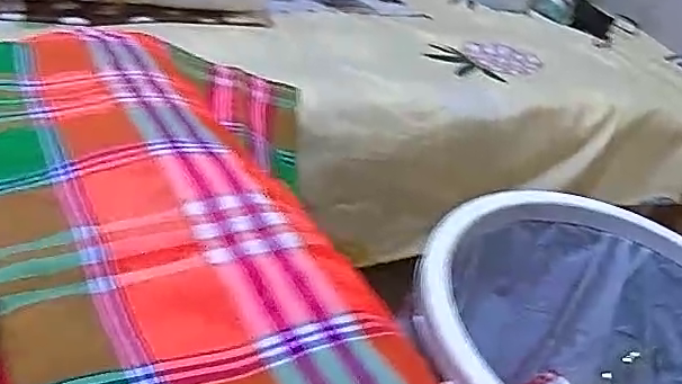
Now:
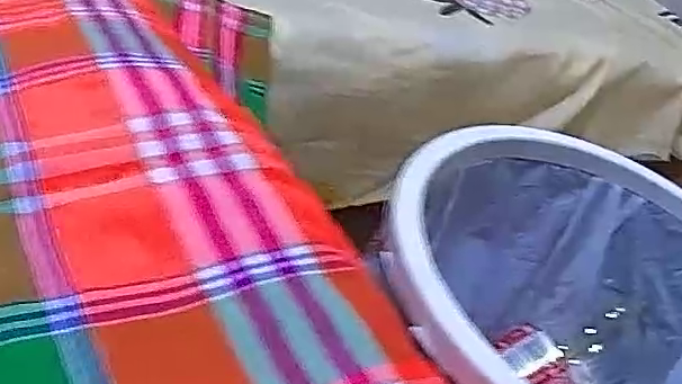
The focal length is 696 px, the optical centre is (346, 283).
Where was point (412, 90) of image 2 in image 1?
[432, 151]
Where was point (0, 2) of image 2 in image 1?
[51, 89]
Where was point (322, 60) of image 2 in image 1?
[345, 126]
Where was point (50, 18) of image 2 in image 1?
[99, 105]
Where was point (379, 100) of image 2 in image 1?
[401, 163]
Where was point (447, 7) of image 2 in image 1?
[461, 67]
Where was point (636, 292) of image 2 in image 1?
[648, 337]
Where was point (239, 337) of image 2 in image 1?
out of view
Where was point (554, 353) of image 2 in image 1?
out of view
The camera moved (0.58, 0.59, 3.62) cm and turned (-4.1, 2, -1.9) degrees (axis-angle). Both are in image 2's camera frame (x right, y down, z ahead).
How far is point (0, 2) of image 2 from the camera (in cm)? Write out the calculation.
In image 1: (51, 89)
Lens distortion: too large to triangulate
Estimated depth: about 32.4 cm
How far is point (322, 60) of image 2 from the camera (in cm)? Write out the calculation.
In image 1: (345, 126)
Lens distortion: too large to triangulate
Estimated depth: about 61.6 cm
